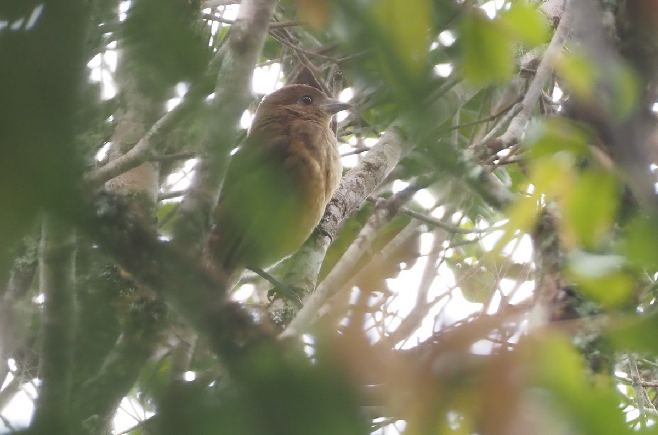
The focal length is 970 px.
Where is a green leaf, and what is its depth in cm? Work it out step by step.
Position in the image: (591, 208)
Edge pixels: (581, 244), (600, 171)
Size in the image = sqrt((600 - 581)^2 + (244 - 171)^2) = 75 px
Real size ≈ 3.7 cm
Distance = focal length * real size / size in the image = 970 * 3.7 / 75 = 47.9 cm
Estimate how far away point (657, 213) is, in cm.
46.2
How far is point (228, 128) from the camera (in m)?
0.470
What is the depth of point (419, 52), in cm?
42.5
